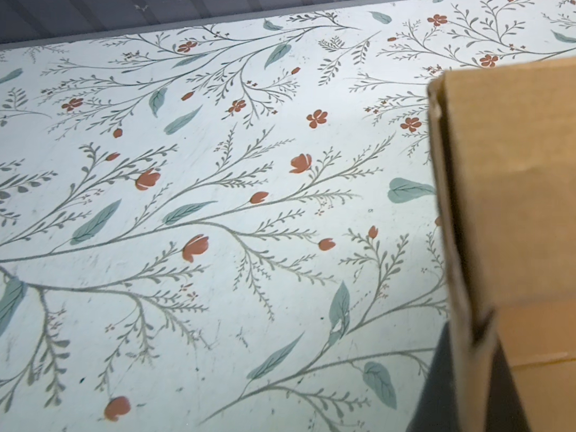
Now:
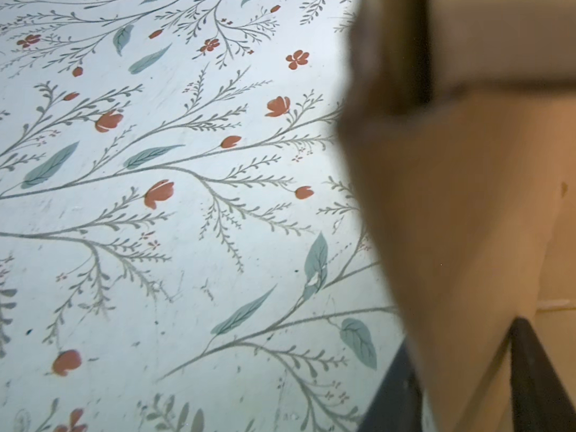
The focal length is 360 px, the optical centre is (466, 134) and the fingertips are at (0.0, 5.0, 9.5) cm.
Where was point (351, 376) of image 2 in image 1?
[374, 416]
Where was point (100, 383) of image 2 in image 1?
[147, 427]
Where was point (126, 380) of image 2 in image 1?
[171, 424]
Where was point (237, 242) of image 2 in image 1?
[268, 292]
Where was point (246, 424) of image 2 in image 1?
out of view
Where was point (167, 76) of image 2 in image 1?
[199, 136]
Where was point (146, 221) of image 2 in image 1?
[184, 273]
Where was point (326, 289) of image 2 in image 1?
[349, 335]
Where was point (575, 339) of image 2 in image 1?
[574, 388]
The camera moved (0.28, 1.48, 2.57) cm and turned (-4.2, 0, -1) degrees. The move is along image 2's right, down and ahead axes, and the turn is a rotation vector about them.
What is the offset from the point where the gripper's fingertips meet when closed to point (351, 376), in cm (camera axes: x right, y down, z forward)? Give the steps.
Match in image 1: (374, 416)
Lens distortion: small
With the camera's turn undone = (374, 416) rotated by (4.2, 0, 1) degrees = (374, 374)
Parallax in x = 374 − 351 = 23 px
Pixels from centre = 374 − 466 = -92 px
Depth = (focal length × move right − pixels from centre × move ahead) / parallax = (360 × 0.28 − (-92) × 2.57) / 23 = (100.8 − (-236.44)) / 23 = 337.24 / 23 = 14.7 cm
Right of the camera ≈ -4.7 cm
Down from the camera ≈ 9.3 cm
Offset = (right, down, depth) − fingertips = (-4.7, 9.3, 14.7) − (0.0, 5.0, 9.5) = (-4.7, 4.3, 5.2) cm
Between the fingers? no
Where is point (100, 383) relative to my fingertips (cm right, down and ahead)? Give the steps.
Match in image 1: (147, 427)
Lens distortion: small
With the camera's turn undone = (147, 427) rotated by (4.2, 0, 1) degrees = (159, 380)
Parallax in x = 159 − 100 = 59 px
Pixels from centre = 159 − 466 = -307 px
Depth = (focal length × move right − pixels from centre × move ahead) / parallax = (360 × 0.28 − (-307) × 2.57) / 59 = (100.8 − (-788.99)) / 59 = 889.79 / 59 = 15.1 cm
Right of the camera ≈ -15.5 cm
Down from the camera ≈ 9.8 cm
Offset = (right, down, depth) − fingertips = (-15.5, 9.8, 15.1) − (0.0, 5.0, 9.5) = (-15.5, 4.8, 5.6) cm
Between the fingers? no
